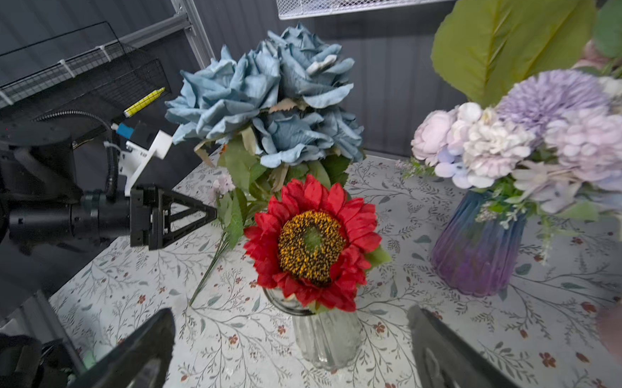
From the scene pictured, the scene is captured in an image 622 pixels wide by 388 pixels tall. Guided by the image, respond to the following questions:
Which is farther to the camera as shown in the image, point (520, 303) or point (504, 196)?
point (520, 303)

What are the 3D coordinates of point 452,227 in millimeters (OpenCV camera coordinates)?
(211, 47, 378)

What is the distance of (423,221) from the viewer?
0.52m

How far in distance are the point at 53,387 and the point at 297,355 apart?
0.41m

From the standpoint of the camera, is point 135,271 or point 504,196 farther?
point 135,271

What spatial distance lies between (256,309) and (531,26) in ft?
1.67

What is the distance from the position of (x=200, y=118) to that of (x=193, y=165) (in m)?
0.79

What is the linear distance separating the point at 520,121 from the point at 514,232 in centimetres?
16.6

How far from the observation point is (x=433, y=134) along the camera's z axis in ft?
0.89

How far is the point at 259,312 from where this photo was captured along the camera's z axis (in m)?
0.45

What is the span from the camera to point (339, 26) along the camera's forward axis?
0.54m

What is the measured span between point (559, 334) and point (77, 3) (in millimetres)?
1070

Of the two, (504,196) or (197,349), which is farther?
(197,349)

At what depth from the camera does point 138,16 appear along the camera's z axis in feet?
1.98

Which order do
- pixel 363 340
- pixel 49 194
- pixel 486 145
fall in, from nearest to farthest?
pixel 486 145, pixel 49 194, pixel 363 340

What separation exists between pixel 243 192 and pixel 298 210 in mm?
58

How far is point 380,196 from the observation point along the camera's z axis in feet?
1.91

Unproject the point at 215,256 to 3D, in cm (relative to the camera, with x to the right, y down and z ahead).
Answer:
(-22.1, 13.3, 53.8)

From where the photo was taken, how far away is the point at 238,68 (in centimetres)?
15.8

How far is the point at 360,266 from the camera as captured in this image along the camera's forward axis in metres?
0.16

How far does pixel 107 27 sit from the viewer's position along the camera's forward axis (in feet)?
1.81

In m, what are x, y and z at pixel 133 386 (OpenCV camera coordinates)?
(-0.051, 0.052, 0.066)

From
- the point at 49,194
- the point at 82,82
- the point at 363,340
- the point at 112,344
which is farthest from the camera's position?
the point at 82,82
